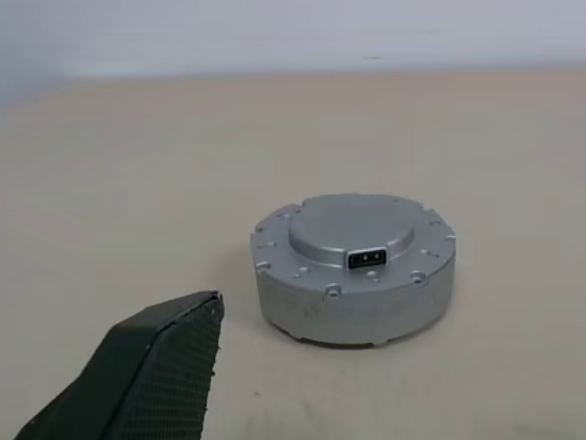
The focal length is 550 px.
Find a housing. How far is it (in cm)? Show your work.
Pixel: (352, 274)
Edges: (254, 270), (454, 270)
Apparent span = 454 - 254 = 200 px
True span ≈ 7.8 cm
Distance from the camera = focal length * true span / apparent span = 550 * 7.8 / 200 = 21.4 cm
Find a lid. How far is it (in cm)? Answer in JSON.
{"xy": [352, 229], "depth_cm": 22.0}
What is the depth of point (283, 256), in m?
0.218
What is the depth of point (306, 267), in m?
0.211
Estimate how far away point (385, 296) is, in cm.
20.2
